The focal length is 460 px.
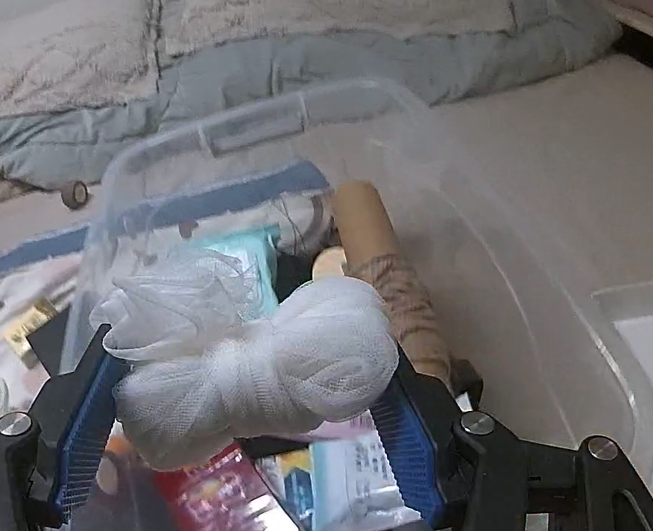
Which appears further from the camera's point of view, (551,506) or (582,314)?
(582,314)

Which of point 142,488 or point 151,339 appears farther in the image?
point 142,488

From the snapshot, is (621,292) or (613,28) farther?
(613,28)

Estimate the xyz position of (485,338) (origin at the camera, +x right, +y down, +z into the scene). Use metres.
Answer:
(0.156, 0.072, 0.427)

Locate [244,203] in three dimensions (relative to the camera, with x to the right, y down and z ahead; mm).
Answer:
(-110, -82, 605)

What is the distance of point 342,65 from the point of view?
0.764 meters

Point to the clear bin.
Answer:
(578, 350)

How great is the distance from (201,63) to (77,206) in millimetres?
328

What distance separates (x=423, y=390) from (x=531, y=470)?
0.100 ft

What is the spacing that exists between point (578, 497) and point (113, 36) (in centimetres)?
87.6

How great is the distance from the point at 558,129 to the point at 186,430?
760 mm

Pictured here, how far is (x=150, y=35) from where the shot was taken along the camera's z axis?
74.4cm

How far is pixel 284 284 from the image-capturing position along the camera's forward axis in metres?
0.397

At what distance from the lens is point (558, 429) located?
0.354 meters

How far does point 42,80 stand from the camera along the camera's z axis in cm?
65.7

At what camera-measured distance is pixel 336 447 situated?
253mm

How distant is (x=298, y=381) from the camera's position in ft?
0.323

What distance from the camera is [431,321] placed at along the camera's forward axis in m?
0.282
